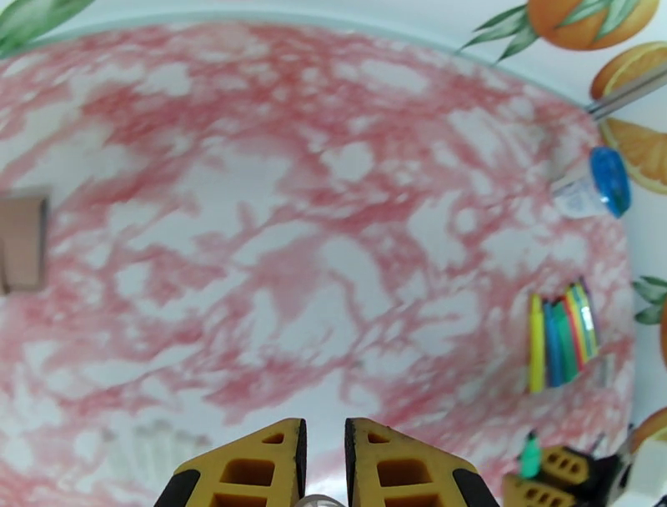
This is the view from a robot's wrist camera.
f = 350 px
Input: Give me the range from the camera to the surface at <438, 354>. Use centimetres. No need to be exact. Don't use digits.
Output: Thirty-one centimetres
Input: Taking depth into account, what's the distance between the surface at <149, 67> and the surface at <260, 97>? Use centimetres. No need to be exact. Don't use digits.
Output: Eleven centimetres
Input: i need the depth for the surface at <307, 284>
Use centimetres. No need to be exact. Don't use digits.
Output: Twenty-eight centimetres
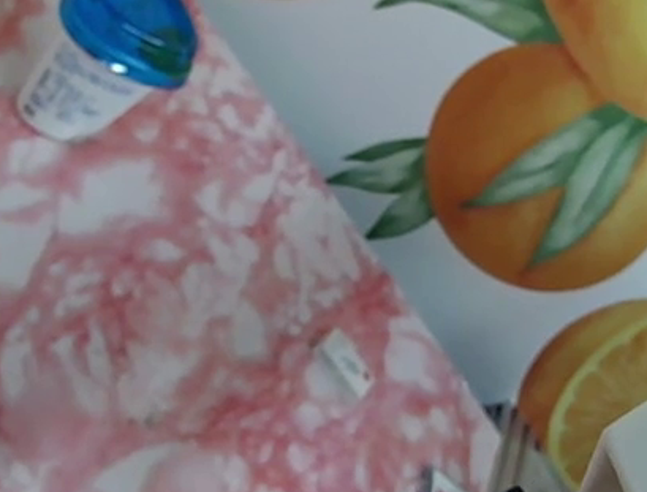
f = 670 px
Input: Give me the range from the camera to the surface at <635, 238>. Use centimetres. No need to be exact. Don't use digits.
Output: Sixty-five centimetres
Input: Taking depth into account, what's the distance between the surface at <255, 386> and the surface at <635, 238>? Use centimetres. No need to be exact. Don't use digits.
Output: Forty-three centimetres
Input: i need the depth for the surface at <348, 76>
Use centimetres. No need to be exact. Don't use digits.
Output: Seventy centimetres
